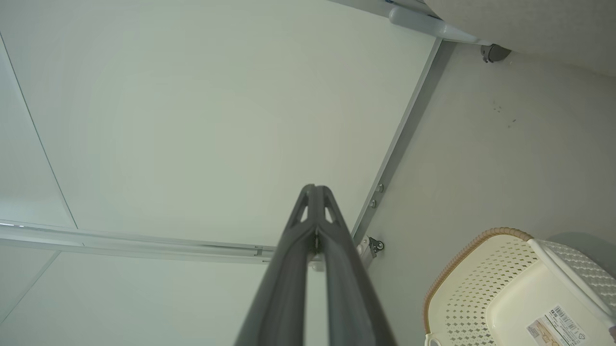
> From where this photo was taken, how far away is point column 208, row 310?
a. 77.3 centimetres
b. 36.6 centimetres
a. 77.3 centimetres
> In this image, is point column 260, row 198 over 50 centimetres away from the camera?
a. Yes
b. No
a. Yes
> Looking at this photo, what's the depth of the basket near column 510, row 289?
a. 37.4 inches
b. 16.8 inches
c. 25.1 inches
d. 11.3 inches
b. 16.8 inches
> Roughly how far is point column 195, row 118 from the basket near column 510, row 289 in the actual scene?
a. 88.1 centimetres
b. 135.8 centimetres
a. 88.1 centimetres
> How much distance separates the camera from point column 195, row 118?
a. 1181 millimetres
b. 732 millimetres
b. 732 millimetres
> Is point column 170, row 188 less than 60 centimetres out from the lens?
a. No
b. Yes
a. No
